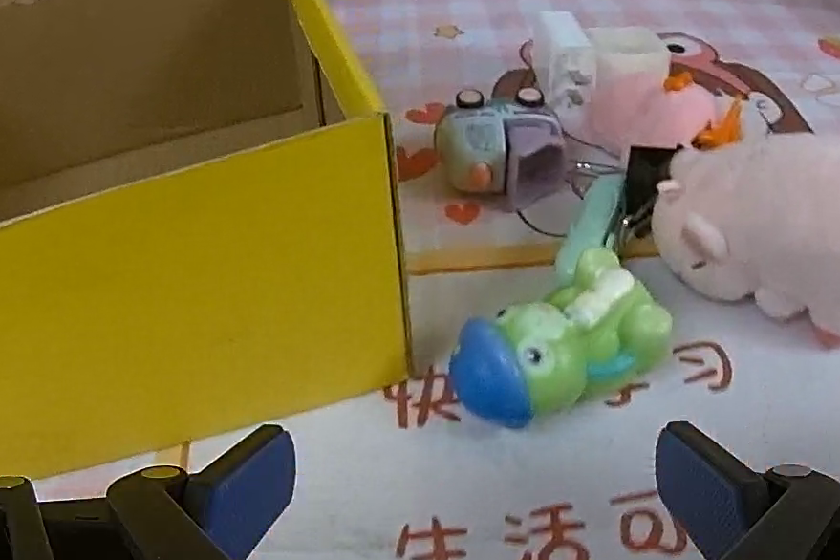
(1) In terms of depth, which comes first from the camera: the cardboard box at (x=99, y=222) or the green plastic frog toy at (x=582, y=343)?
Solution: The cardboard box.
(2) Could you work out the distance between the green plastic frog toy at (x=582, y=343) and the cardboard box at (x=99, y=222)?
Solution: 15.8 cm.
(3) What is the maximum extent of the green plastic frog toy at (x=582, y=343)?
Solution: 7.7 cm.
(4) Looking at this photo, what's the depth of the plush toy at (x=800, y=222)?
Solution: 25.1 cm.
